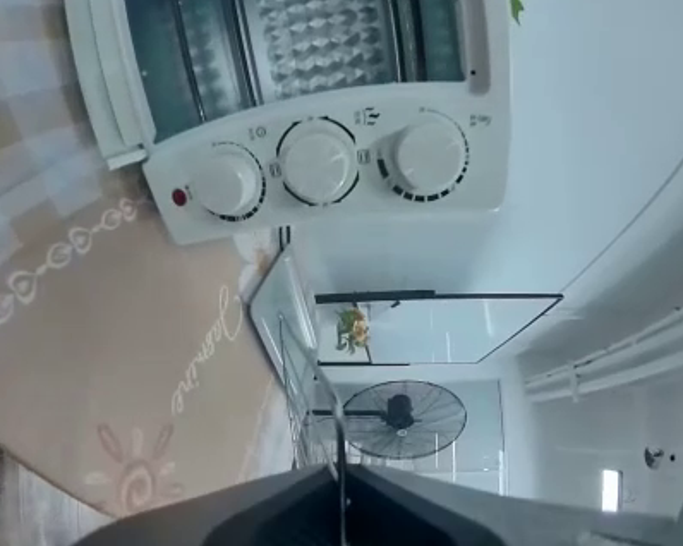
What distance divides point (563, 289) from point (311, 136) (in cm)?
193.1

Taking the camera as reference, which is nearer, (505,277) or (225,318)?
(225,318)

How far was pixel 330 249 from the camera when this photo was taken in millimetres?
1257

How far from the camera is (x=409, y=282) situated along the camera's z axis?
1478mm

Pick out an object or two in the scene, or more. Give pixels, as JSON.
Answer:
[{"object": "toaster oven", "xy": [304, 67]}, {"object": "wire rack", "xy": [304, 394]}]

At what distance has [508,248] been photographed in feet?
3.79

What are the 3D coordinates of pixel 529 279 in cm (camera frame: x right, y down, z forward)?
(110.4, -1.3, 135.6)

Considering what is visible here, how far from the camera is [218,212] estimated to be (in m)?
0.16

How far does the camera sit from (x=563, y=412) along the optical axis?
7.364ft

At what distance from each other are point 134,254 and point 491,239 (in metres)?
1.27

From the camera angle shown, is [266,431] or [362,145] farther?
[266,431]

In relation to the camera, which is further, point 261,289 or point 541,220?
point 541,220

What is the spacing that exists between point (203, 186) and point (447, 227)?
1084 millimetres

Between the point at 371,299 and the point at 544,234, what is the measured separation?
0.87 m

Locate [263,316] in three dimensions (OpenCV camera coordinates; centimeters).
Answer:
(-12.0, 6.4, 38.3)

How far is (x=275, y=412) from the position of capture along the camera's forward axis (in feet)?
1.26

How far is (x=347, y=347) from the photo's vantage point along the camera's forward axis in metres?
0.65

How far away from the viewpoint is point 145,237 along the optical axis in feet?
0.62
